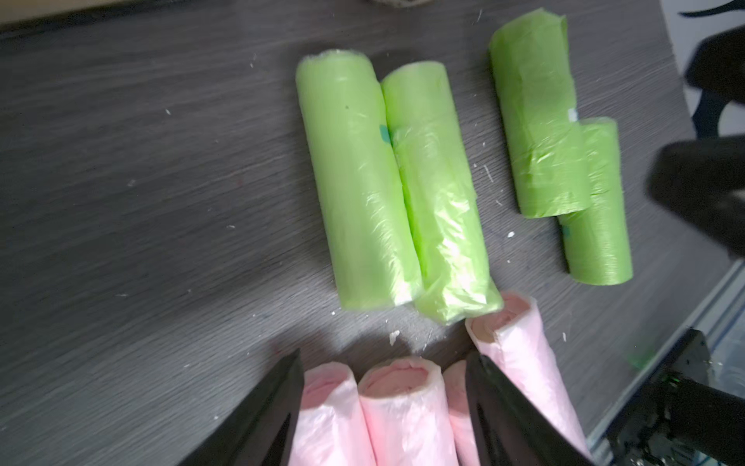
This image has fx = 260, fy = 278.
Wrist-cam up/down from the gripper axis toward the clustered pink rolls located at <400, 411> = down
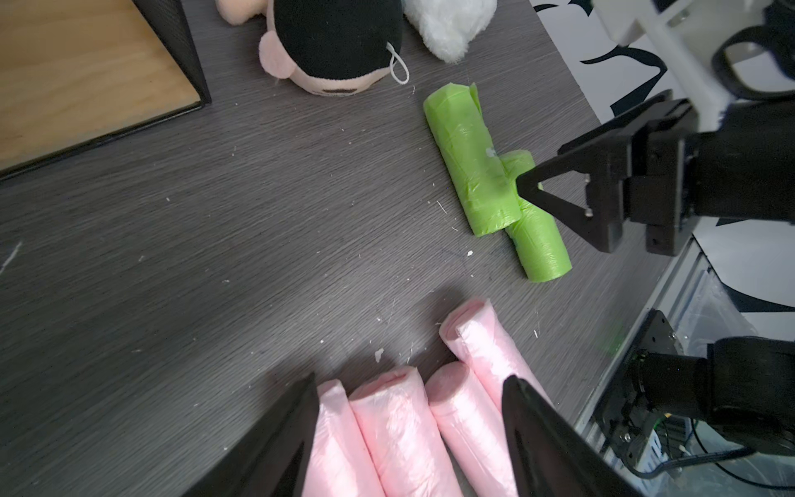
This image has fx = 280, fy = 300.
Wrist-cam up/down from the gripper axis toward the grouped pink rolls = down
